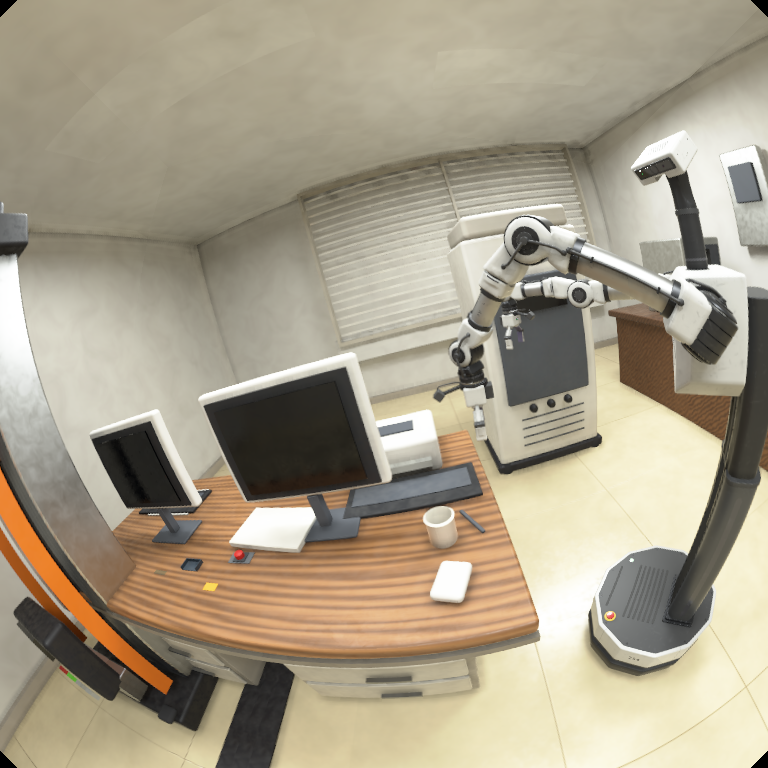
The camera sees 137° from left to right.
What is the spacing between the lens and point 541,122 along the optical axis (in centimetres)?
262.9

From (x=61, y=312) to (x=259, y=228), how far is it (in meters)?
3.06

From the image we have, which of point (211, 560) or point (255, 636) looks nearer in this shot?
point (255, 636)

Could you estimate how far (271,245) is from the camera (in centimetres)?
421.3

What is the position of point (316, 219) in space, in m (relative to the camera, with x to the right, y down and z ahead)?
(-0.960, -2.340, 4.078)

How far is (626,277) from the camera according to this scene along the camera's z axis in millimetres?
412

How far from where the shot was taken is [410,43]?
127.5 centimetres

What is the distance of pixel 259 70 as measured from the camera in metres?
1.24

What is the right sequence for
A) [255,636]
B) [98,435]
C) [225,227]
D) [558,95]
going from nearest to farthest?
[255,636]
[98,435]
[558,95]
[225,227]

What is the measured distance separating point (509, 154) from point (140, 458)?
5308mm

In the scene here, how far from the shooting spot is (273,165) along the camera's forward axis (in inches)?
107.44

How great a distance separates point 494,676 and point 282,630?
3.113 ft

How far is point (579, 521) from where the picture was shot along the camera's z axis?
1.56 m

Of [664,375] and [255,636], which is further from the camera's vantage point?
[664,375]

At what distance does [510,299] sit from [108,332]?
3.60 metres

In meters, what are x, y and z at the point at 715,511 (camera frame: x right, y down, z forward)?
(0.912, 0.351, 0.486)

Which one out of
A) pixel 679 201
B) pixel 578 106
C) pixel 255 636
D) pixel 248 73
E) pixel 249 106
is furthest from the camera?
pixel 578 106

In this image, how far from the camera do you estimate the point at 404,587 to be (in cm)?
75.7

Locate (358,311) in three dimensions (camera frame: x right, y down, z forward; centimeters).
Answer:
(-36.0, -102.4, 443.8)

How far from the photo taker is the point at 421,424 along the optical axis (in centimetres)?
138.8

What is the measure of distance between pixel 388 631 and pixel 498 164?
491.3 cm

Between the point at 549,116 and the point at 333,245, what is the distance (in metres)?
3.37

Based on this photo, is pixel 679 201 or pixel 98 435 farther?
pixel 98 435
